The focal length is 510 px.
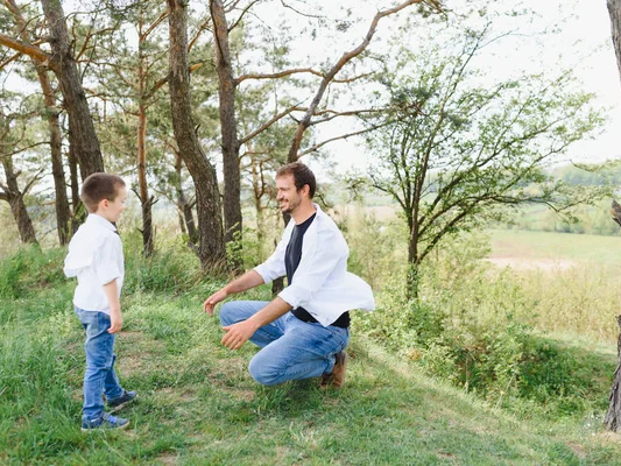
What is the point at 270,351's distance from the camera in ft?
10.2

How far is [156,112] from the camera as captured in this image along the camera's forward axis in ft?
42.5

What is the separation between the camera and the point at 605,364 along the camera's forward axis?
1024 cm

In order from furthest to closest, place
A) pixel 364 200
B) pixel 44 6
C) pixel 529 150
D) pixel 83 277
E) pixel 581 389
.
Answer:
pixel 364 200 → pixel 529 150 → pixel 581 389 → pixel 44 6 → pixel 83 277

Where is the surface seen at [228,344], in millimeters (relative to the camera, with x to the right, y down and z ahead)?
(-439, 600, 2732)

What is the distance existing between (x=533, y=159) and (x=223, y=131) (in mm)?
7204

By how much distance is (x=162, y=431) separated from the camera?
283 centimetres

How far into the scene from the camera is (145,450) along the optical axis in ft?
8.46

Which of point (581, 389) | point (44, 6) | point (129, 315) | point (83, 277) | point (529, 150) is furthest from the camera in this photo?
point (529, 150)

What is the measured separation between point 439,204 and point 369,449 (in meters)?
10.6

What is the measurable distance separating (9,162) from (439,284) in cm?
1190

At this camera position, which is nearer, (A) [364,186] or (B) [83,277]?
(B) [83,277]

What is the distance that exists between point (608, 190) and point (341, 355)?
408 inches

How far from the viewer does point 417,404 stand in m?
3.54

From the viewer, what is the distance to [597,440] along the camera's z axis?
3.52 meters

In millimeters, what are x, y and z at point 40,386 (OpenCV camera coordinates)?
(-1664, 943, 3145)

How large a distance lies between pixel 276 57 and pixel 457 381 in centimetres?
736

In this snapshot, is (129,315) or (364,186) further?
(364,186)

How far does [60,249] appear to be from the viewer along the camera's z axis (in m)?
8.03

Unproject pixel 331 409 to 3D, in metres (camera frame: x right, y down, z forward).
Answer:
(0.14, 1.13, 3.24)

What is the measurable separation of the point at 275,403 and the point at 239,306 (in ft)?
2.67

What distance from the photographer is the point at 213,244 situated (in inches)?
296

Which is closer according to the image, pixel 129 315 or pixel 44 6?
pixel 129 315
